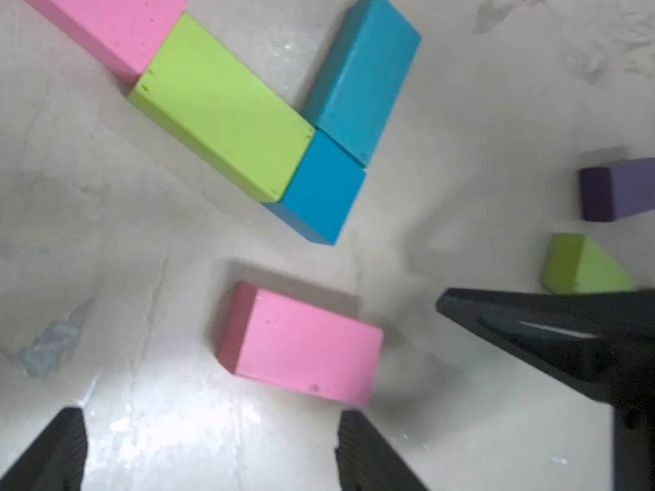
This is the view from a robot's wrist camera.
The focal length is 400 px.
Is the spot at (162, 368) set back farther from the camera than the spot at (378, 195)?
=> nope
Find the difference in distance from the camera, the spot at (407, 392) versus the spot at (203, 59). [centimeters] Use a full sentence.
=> The additional distance from the camera to the spot at (407, 392), beyond the spot at (203, 59), is 8.0 cm.
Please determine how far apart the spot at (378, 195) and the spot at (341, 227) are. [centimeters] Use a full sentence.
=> The spot at (378, 195) and the spot at (341, 227) sit about 3.4 cm from each other.
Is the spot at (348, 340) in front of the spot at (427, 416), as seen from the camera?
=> yep
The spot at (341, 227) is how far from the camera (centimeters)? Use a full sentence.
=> In camera coordinates, the spot at (341, 227) has a depth of 15.4 cm.
